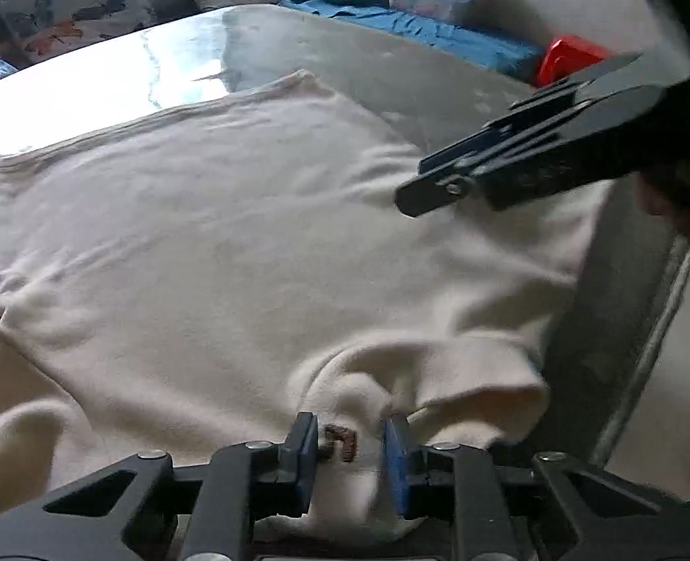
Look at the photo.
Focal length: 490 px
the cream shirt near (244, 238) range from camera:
0.258 m
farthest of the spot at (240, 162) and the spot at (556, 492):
the spot at (240, 162)
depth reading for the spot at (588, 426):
0.193 m
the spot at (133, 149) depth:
0.325 m
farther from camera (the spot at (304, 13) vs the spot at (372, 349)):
the spot at (304, 13)
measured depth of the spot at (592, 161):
0.176 m
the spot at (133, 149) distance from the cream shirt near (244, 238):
0.140 m
